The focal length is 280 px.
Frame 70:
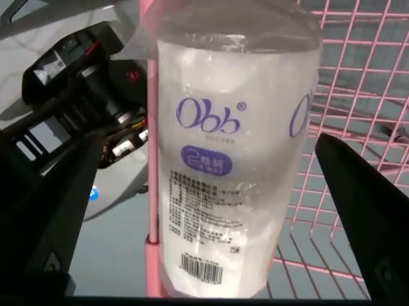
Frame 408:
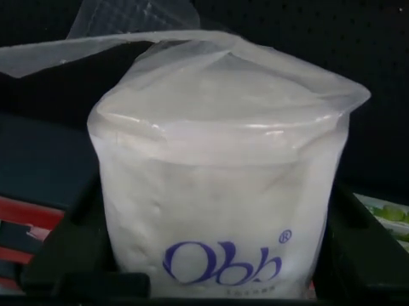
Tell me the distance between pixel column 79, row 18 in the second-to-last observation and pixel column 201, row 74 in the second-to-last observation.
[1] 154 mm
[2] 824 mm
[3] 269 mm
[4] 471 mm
[4] 471 mm

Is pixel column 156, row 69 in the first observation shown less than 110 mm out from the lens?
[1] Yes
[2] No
[2] No

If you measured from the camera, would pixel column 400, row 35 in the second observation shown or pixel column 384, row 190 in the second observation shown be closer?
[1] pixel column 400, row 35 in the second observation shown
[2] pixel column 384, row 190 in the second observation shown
[1] pixel column 400, row 35 in the second observation shown

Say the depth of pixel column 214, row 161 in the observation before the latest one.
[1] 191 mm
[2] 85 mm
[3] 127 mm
[3] 127 mm

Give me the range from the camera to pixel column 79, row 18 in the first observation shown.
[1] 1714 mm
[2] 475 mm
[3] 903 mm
[2] 475 mm

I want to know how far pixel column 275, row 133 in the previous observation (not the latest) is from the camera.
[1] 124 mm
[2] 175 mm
[1] 124 mm

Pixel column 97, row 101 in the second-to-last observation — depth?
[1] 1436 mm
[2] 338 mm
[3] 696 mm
[3] 696 mm

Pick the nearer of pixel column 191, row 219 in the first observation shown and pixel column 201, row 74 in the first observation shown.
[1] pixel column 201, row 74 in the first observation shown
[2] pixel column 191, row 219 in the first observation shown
[1] pixel column 201, row 74 in the first observation shown

